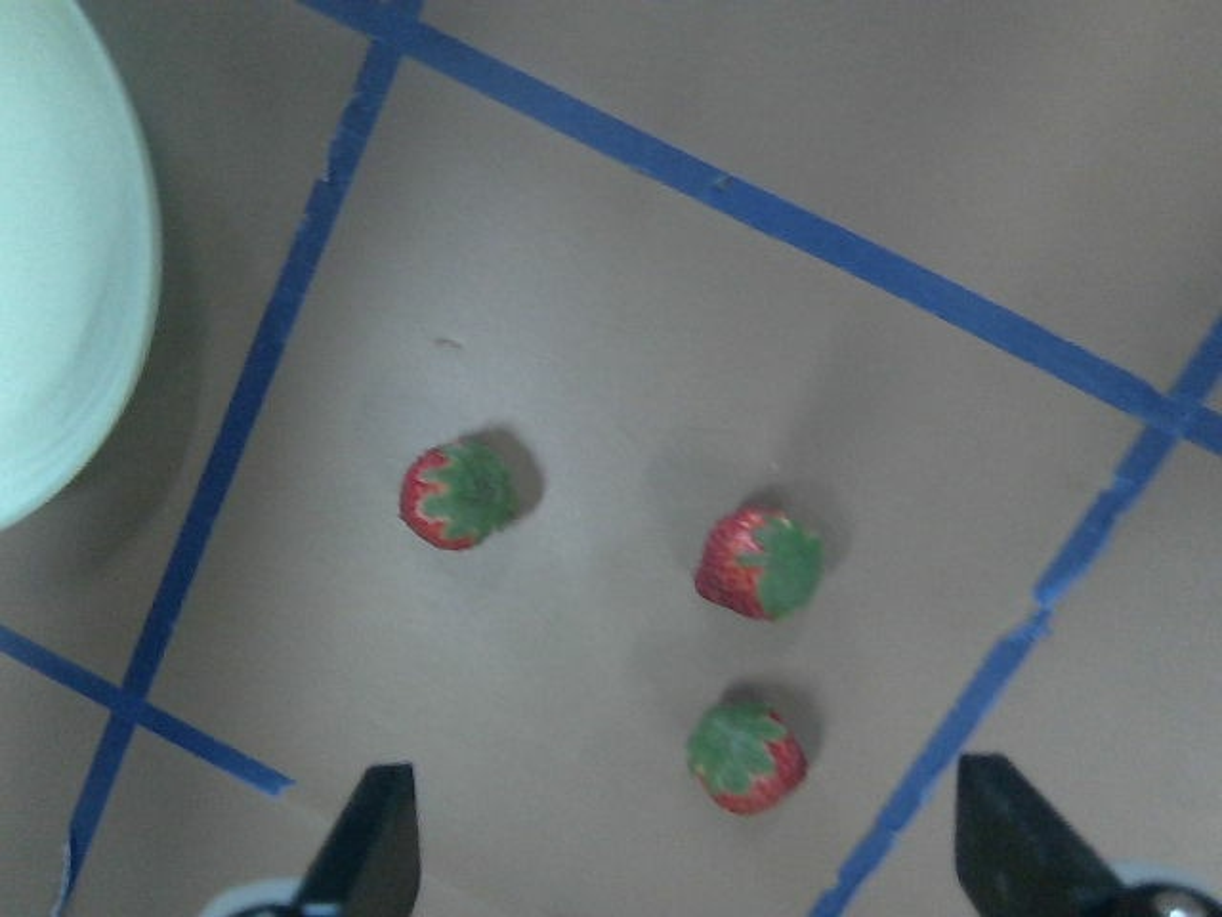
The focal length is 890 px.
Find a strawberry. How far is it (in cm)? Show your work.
Position in the image: (760, 564)
Edges: (707, 539), (816, 586)
Apparent span = √((816 − 707)² + (586 − 539)²) = 119 px
Physical span ≈ 3.1 cm
Distance = focal length × physical span / apparent span = 890 × 3.1 / 119 = 23.2 cm
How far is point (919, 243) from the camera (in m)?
0.24
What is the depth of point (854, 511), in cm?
25.5
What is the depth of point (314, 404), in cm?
26.9
